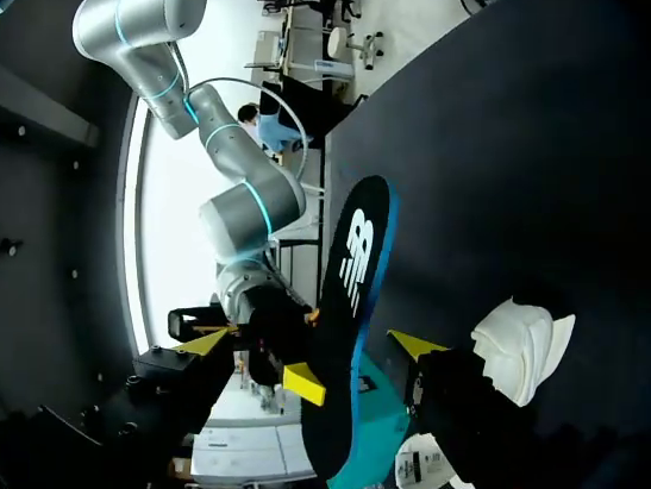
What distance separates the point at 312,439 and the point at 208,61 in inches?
150.54

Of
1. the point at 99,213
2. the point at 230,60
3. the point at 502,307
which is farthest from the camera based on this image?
the point at 230,60

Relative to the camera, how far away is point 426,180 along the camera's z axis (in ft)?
1.296

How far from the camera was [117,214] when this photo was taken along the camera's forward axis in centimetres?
213.5

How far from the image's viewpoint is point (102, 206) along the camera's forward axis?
2078mm

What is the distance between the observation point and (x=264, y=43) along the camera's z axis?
2.619m

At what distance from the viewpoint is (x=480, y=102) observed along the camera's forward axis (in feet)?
0.844

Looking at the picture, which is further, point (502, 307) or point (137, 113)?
point (137, 113)

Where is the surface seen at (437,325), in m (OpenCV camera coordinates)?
(0.182, 0.131, 0.365)

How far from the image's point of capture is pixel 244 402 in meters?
2.854

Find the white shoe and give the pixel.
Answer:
(520, 345)

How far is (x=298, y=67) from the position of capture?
2428 millimetres

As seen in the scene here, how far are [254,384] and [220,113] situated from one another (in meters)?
3.459

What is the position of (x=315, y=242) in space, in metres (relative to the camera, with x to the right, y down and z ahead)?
(-0.118, -0.029, 3.140)

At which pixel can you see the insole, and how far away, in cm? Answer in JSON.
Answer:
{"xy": [350, 292], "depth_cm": 14.4}

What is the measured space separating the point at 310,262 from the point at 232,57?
3.035 meters

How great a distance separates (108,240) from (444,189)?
326.5 centimetres

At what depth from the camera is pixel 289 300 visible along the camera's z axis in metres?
0.300

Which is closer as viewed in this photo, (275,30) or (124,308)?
(124,308)
